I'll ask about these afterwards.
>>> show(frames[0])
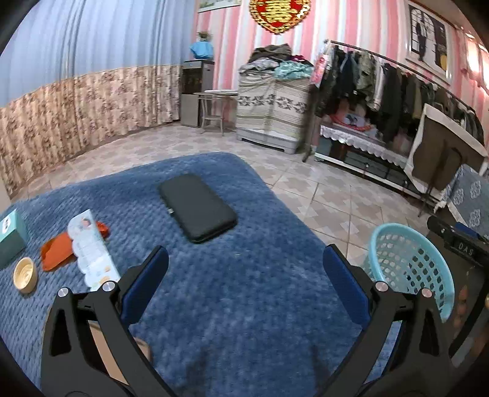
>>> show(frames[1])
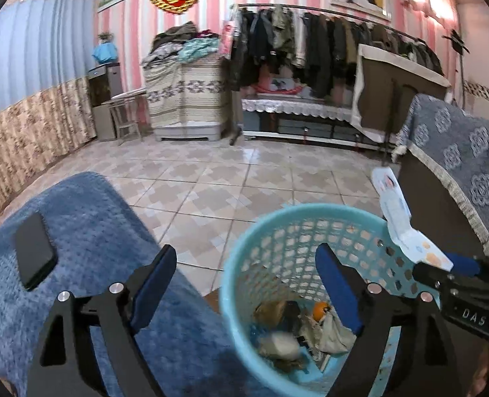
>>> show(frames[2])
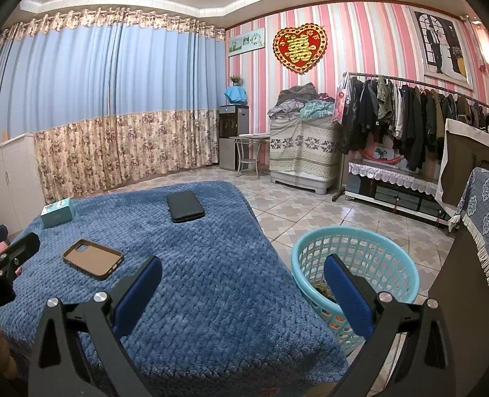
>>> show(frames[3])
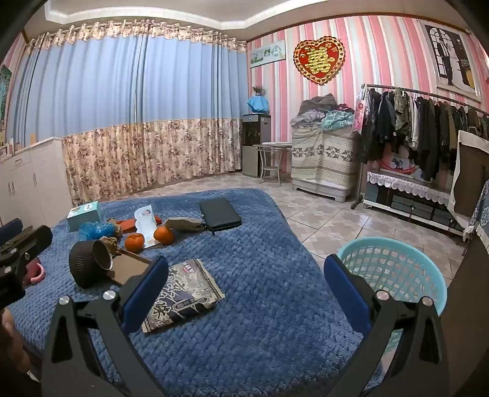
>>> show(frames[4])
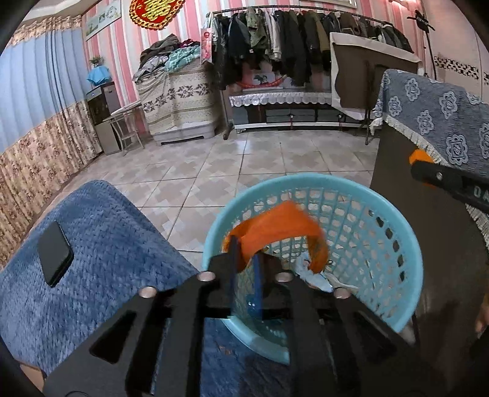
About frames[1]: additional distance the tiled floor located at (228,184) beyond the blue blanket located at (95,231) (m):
1.03
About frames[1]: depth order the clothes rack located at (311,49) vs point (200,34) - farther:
point (200,34)
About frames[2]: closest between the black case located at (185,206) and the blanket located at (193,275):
blanket
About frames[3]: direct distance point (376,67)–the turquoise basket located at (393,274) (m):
2.45
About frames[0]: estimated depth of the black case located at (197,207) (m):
0.28
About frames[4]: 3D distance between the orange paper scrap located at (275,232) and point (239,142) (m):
1.68
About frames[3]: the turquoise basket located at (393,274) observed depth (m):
0.32
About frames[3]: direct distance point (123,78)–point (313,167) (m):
2.67
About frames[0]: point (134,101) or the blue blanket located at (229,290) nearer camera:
blue blanket located at (229,290)
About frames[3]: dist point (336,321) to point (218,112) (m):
3.05
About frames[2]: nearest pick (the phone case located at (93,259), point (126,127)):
phone case located at (93,259)
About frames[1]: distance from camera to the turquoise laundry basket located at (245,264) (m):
0.22
